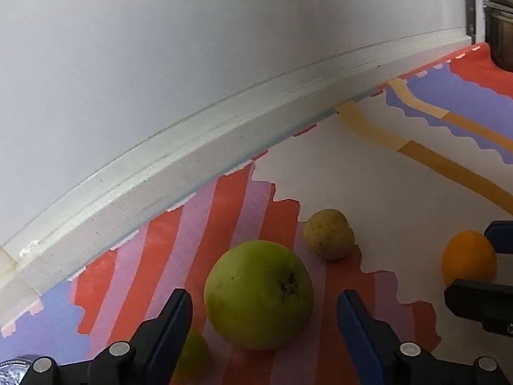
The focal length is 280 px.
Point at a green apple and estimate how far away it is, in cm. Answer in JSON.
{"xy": [260, 300], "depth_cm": 10.7}
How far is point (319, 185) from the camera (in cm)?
20.1
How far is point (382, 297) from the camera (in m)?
0.134
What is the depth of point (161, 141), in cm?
19.3
